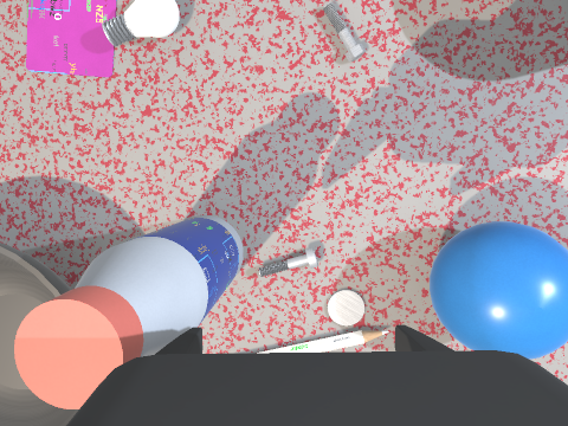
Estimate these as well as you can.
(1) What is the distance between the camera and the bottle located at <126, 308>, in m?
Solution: 0.115 m
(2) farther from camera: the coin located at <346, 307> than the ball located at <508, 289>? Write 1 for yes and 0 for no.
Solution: 1
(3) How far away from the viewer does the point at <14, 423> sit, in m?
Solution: 0.255 m
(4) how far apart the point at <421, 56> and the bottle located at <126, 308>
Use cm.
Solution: 20.1 cm
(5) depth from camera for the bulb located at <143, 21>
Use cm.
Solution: 21.7 cm
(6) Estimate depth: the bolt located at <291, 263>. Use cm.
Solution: 23.7 cm
